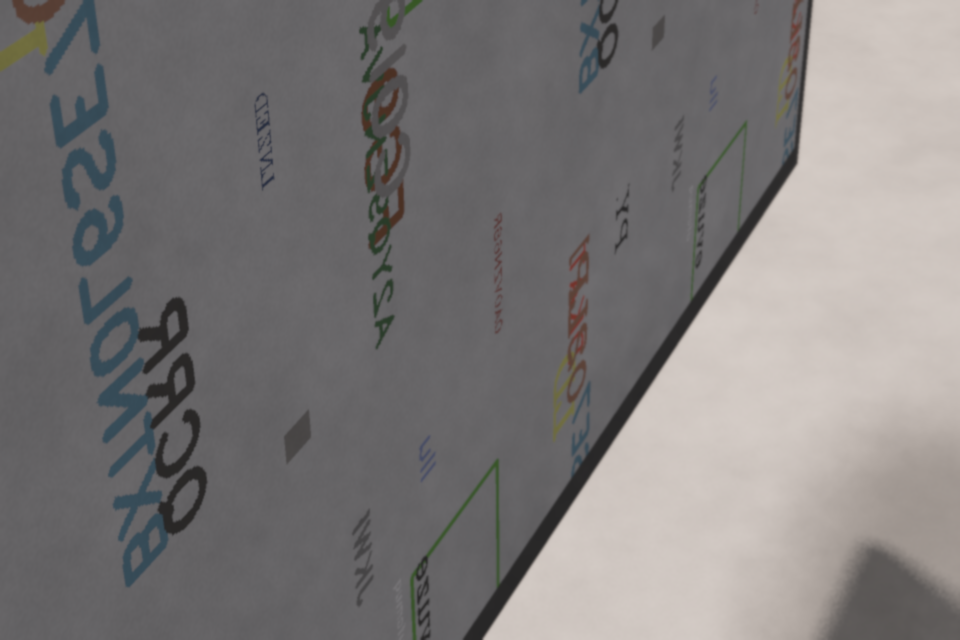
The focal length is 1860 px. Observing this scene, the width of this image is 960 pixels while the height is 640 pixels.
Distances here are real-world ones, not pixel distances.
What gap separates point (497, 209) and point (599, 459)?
13.3cm

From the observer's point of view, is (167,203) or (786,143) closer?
(167,203)

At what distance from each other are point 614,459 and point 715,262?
6.62 inches

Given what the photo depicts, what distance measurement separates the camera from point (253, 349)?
30.9 cm

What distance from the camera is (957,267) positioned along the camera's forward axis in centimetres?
83.7

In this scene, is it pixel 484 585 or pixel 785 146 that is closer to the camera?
pixel 484 585

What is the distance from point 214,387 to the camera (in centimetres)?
30.0

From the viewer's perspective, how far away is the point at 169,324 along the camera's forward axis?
0.927ft

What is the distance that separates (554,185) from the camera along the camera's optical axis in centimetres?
42.5

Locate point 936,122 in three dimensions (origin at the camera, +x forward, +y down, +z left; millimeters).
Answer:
(952, -101, -233)

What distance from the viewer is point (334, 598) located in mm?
364

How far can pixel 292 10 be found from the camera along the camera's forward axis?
11.62 inches

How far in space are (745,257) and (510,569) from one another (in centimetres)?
41.1

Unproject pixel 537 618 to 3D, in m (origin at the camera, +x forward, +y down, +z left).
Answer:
(0.651, 0.104, -0.020)

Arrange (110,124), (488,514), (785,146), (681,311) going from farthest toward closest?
1. (785,146)
2. (681,311)
3. (488,514)
4. (110,124)

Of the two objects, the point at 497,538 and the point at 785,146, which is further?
the point at 785,146

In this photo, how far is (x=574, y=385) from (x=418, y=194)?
0.129 meters

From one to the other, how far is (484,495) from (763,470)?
308 mm

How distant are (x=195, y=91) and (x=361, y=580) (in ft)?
0.438

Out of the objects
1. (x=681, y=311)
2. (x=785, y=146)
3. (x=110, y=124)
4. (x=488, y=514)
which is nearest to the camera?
(x=110, y=124)

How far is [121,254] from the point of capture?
0.873ft

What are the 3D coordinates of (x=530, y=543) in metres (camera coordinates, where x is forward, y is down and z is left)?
(0.472, 0.057, -0.013)

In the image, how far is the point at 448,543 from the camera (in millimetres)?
416
